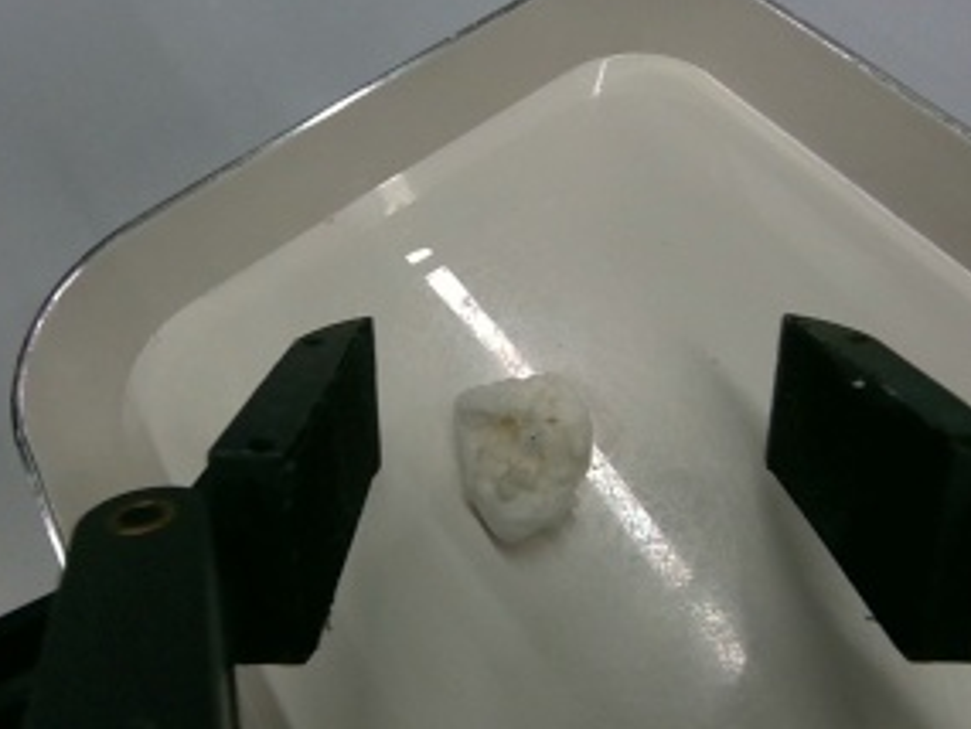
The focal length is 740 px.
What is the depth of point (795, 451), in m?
0.09
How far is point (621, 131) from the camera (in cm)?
15.1
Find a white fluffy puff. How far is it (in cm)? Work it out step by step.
Location: (522, 417)
Endpoints: (512, 379), (542, 526)
Size in pixels = √((542 - 512)² + (526 - 379)²) = 150 px
Physical size ≈ 2.3 cm
Distance = focal length · physical size / size in pixels = 740 · 2.3 / 150 = 11.3 cm
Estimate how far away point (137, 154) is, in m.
0.17
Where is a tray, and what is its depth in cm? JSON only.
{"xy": [638, 175], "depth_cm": 14.5}
